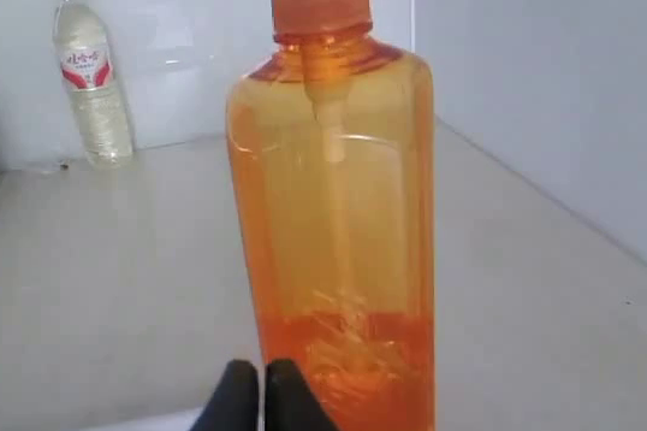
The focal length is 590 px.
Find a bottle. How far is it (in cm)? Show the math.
Location: (81, 39)
Opposite edges: (64, 78), (112, 65)
Apparent size = √((112 - 64)² + (78 - 65)²) = 50 px
Real size ≈ 6.0 cm
Depth = focal length · real size / apparent size = 590 · 6.0 / 50 = 70.8 cm
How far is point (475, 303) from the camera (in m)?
0.424
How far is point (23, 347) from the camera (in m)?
0.448
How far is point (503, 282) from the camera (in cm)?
44.4
